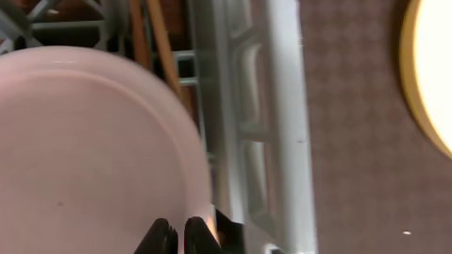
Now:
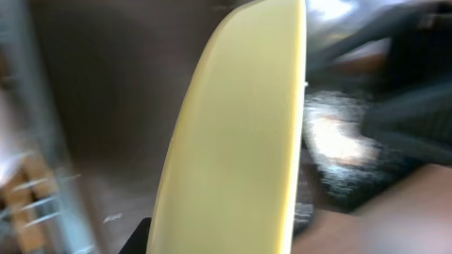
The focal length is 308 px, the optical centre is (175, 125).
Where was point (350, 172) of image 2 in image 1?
out of view
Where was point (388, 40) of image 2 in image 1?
moved
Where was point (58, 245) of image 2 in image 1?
out of view
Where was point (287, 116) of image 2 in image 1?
moved
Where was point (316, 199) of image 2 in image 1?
out of view
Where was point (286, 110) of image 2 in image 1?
moved
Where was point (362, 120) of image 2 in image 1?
moved
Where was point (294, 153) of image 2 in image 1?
moved
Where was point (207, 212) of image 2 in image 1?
moved
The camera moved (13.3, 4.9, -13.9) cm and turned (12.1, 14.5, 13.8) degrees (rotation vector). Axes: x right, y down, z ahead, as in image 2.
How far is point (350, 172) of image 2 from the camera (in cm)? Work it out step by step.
In image 1: out of view, so can't triangulate
Depth ~ 48.0 cm
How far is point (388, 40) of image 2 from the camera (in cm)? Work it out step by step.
In image 1: it moved, so can't triangulate
Depth ~ 20.1 cm
